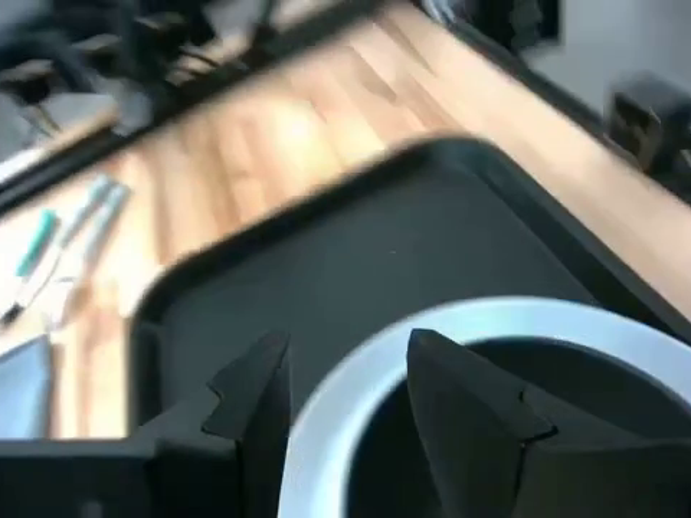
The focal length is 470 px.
How big is the gap between the gripper tips and the tray at (x=439, y=230)? In m, please. Format: JSON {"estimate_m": 0.329}
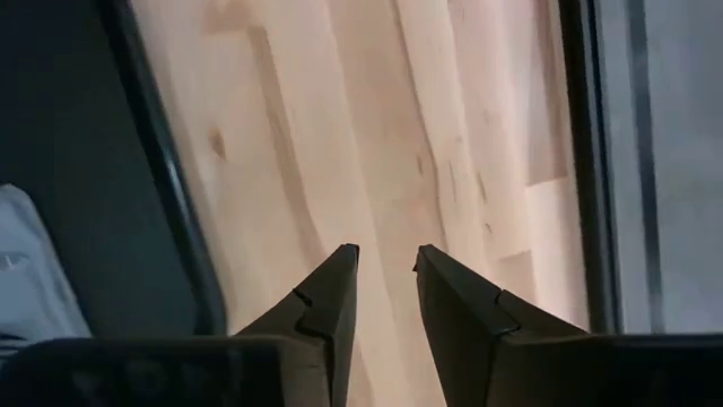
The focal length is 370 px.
How big is the gap between the gripper tips and the small grey cloth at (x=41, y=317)? In m, please. Format: JSON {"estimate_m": 0.232}
